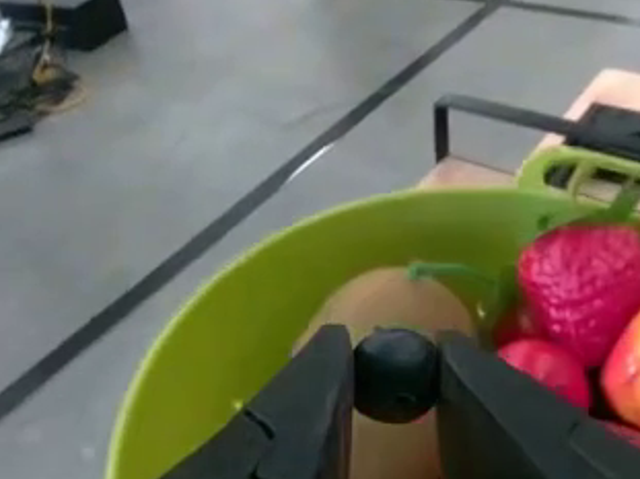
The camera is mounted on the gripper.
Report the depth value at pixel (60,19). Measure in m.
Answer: approx. 2.97 m
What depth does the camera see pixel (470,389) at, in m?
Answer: approx. 0.08 m
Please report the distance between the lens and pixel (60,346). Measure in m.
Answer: approx. 1.71 m
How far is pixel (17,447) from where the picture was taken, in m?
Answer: approx. 1.49 m
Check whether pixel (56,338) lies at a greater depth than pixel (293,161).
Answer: no
